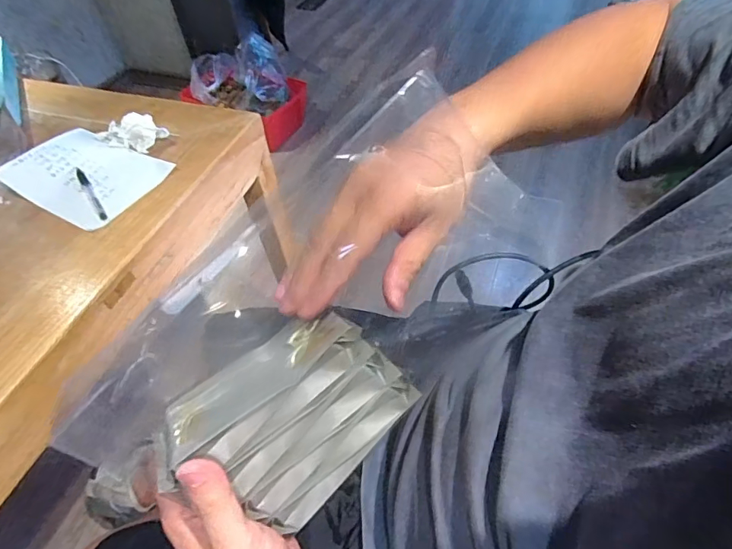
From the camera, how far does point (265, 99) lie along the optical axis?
185.0 cm

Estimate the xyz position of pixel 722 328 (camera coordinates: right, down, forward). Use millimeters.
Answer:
(156, 24, 204)

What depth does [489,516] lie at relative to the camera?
277 millimetres

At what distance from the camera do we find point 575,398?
0.920 feet

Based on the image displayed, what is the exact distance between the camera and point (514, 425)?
28.5 cm

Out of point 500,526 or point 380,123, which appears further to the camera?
point 380,123

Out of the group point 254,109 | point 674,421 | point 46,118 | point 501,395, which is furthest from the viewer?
point 254,109

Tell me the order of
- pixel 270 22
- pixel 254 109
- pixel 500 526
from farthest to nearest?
pixel 270 22 > pixel 254 109 > pixel 500 526

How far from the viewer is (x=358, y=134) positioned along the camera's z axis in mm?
2249

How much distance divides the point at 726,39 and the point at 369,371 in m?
0.314

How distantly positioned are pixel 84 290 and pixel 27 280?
0.081 meters

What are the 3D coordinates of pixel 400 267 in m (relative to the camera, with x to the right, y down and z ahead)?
(0.022, -0.005, 0.292)

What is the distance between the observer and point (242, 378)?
29.8cm

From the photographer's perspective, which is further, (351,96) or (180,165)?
(351,96)

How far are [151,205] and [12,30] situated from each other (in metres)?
1.955

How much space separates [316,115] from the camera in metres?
2.163

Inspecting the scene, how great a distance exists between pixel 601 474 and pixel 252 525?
0.646 feet

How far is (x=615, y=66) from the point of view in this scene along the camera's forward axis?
13.94 inches

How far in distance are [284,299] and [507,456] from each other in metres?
0.166

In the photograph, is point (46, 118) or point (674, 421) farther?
point (46, 118)

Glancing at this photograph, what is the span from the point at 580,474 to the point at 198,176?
1.947ft

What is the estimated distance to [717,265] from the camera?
218 mm

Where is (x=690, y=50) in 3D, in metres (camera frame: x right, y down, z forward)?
(0.225, -0.156, 0.323)
